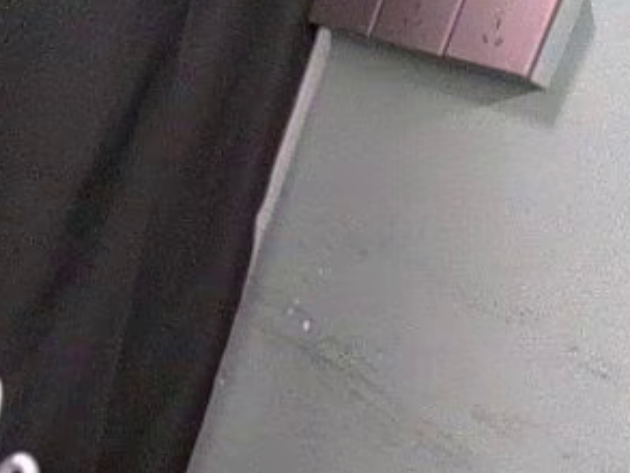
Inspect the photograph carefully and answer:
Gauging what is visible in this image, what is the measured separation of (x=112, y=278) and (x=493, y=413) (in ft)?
1.390

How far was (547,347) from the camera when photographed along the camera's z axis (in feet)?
2.410

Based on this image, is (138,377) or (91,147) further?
(138,377)

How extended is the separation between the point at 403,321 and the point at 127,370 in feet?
1.076

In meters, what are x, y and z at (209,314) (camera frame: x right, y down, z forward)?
(-0.117, 0.088, 0.929)

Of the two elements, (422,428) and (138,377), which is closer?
(422,428)

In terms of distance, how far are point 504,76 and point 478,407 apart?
0.292m

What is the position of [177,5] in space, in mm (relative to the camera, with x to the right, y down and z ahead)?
(-137, -228, 849)

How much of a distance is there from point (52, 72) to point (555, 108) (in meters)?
0.464

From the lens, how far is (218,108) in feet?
2.934

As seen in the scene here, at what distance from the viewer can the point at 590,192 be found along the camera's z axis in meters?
0.726

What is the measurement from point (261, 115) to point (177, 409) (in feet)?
1.112

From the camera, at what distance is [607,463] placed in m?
0.691

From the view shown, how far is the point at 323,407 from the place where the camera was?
0.877m

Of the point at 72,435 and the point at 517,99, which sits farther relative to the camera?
the point at 72,435

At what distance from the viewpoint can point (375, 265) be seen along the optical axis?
856mm

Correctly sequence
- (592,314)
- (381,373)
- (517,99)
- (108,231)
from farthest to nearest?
(108,231)
(381,373)
(517,99)
(592,314)

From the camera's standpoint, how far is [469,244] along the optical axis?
0.792m

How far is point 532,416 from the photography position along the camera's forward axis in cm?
73.5

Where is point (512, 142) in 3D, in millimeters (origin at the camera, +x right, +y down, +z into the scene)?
(172, -81, 774)

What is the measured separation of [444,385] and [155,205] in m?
0.353

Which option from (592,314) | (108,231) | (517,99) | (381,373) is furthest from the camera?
(108,231)

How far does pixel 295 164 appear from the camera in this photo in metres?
0.938
